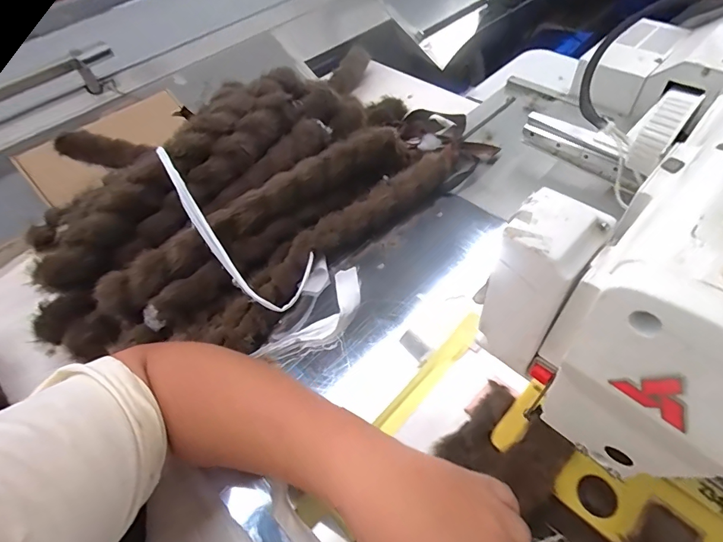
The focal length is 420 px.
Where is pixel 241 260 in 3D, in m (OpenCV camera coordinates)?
(-0.140, -0.013, 0.495)

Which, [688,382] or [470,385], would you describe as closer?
[688,382]

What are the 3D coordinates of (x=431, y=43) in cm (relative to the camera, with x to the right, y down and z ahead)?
(20.1, -65.7, 121.9)

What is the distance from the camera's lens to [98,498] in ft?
0.882

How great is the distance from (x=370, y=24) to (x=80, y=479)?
4.261 ft

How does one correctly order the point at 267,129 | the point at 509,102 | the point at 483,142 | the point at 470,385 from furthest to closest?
1. the point at 509,102
2. the point at 483,142
3. the point at 267,129
4. the point at 470,385

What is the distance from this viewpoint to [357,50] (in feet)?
2.620

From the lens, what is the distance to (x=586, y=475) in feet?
1.190

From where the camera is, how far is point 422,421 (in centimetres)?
41.1

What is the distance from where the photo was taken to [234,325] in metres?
0.461

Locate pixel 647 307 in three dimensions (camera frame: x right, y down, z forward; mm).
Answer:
(130, 17, 192)

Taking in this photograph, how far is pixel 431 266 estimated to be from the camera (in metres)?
0.527

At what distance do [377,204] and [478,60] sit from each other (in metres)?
0.925

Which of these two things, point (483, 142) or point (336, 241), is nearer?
point (336, 241)

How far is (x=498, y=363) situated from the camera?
44.3 centimetres

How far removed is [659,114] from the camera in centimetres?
34.1

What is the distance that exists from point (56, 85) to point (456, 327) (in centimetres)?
105.8

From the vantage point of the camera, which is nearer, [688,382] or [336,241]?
[688,382]

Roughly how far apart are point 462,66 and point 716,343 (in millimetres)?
1255

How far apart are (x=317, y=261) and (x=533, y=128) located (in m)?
0.350

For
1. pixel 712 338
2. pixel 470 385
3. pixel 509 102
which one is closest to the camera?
pixel 712 338

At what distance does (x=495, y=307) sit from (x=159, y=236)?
0.395 meters

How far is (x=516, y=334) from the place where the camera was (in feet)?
0.912
